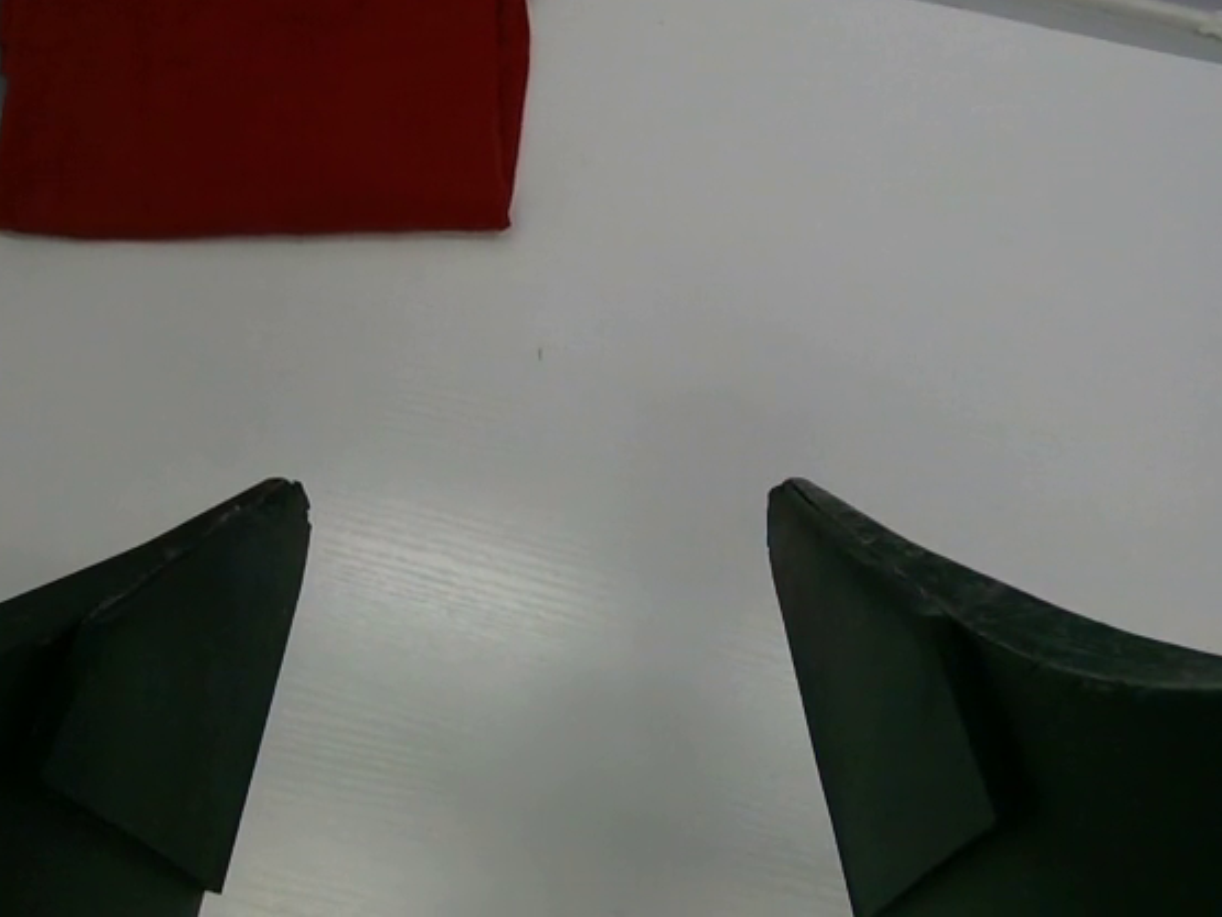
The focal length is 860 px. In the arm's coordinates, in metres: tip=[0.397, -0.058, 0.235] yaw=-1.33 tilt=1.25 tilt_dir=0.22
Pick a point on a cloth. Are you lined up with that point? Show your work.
Cloth: pixel (249, 47)
Going straight down, the gripper lands at: (536, 627)
Offset right in the image ≈ -0.136 m
Offset up in the image ≈ 0.262 m
Image right, in the arm's axes = (cos(yaw), sin(yaw)) = (cos(-1.33), sin(-1.33)) = (0.238, -0.971)
Image up, in the arm's axes = (-sin(yaw), cos(yaw)) = (0.971, 0.238)
Move = offset right * image right + offset up * image up = -0.136 * (0.238, -0.971) + 0.262 * (0.971, 0.238) = (0.222, 0.194) m
Target = tip + move = (0.397, -0.058) + (0.222, 0.194) = (0.619, 0.136) m
Distance to move = sqrt(0.222^2 + 0.194^2) = 0.295 m
Lined up (within 0.02 m)? 0.295 >= 0.02, so no
